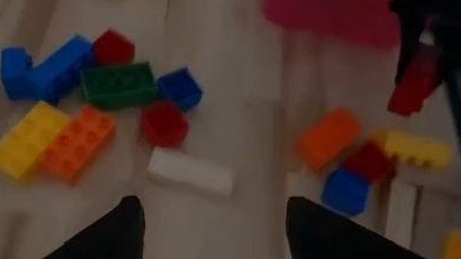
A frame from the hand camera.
If the arm slides the red block at pixel 165,126 to the right in the image, does that move it away from or toward the orange block at pixel 80,142? away from
Sweeping your gaze from the left side of the picture, which of the small blue brick at pixel 180,91 or the orange block at pixel 80,142 would you notice earlier? the orange block
